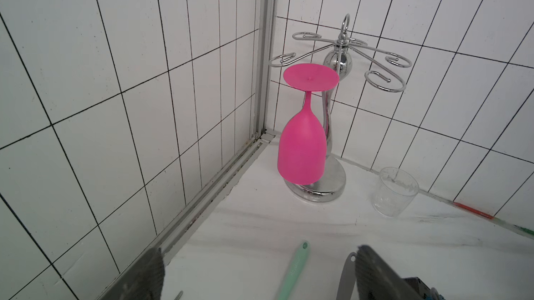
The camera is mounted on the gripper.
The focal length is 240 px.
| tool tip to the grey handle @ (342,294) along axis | 15.4 cm |
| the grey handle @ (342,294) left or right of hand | right |
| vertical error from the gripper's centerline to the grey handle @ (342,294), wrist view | down 30.3 cm |
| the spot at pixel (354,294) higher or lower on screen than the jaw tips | lower |
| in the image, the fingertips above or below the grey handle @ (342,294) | above |
